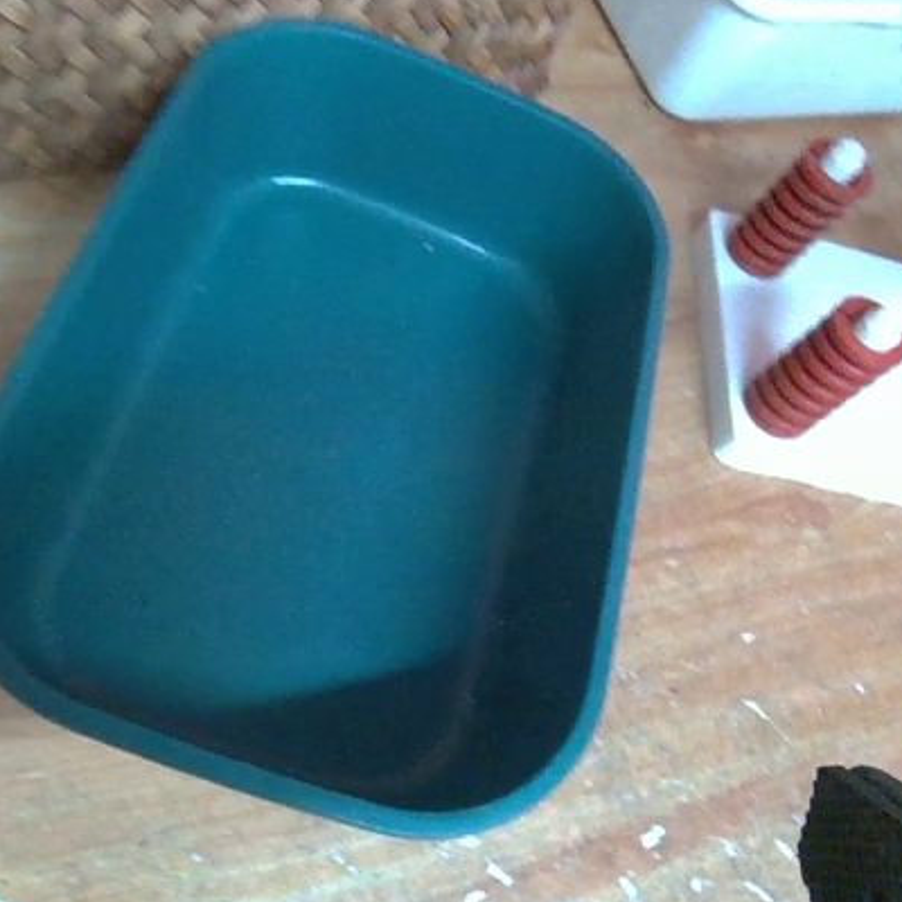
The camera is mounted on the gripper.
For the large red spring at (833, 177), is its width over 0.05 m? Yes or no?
No
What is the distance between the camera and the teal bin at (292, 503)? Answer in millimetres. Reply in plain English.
The estimated depth of the teal bin at (292, 503) from the camera is 285 mm.
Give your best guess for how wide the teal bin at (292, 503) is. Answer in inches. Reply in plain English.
The estimated width of the teal bin at (292, 503) is 6.4 in.
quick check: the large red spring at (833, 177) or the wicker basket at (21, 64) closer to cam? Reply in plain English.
Looking at the large red spring at (833, 177) and the wicker basket at (21, 64), the camera sits closer to the wicker basket.
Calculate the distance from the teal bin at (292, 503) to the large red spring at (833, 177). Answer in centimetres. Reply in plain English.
Measured point to point, the teal bin at (292, 503) and the large red spring at (833, 177) are 24.1 cm apart.
